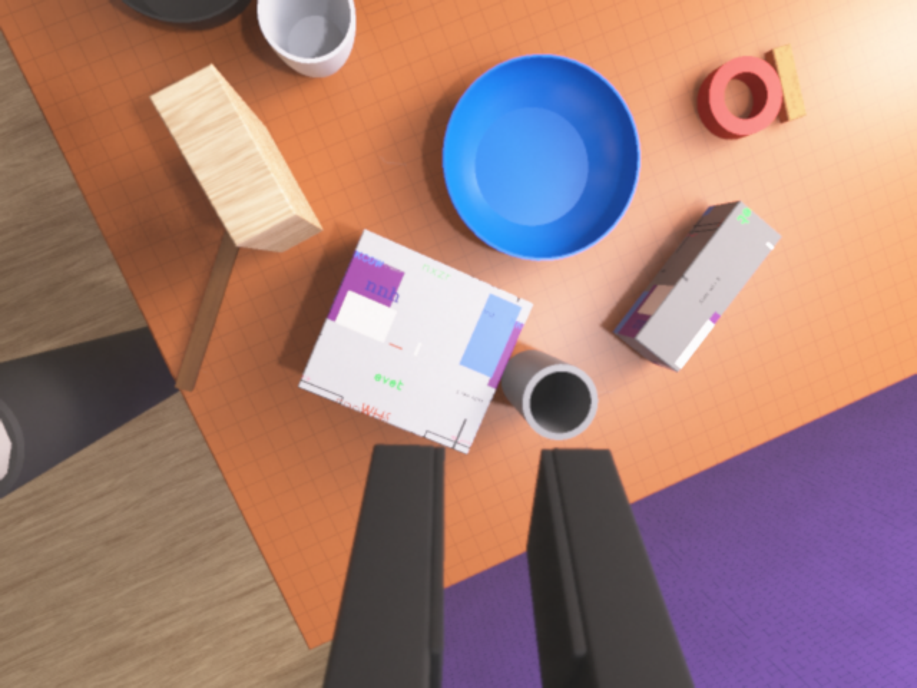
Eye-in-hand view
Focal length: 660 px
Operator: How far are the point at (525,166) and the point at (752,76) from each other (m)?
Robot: approx. 0.17 meters
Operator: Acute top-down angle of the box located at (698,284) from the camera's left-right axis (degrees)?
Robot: approx. 53°
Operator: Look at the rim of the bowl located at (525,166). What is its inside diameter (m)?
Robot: approx. 0.13 meters
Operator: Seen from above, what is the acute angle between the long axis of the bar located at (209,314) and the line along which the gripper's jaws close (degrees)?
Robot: approx. 72°
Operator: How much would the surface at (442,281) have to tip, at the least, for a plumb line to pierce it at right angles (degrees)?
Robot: approx. 0°
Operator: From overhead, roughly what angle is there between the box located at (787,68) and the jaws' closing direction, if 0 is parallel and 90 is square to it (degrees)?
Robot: approx. 71°
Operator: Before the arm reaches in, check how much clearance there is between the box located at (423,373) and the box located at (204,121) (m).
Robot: approx. 0.03 meters
